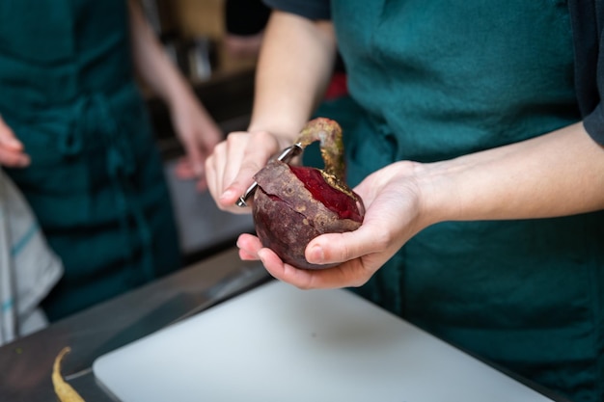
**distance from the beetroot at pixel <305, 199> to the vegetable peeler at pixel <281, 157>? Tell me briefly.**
~83 millimeters

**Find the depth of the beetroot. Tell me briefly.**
I'd say 869 millimeters.

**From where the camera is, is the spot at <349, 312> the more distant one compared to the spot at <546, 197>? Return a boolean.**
True

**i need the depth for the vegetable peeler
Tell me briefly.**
That's 941 millimeters.

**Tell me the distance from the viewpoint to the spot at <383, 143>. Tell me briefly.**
1059 millimeters from the camera.

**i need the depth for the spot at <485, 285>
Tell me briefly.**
The camera is 1025 millimeters from the spot at <485, 285>.

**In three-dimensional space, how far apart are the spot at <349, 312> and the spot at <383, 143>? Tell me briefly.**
Best guess: 169 millimeters.

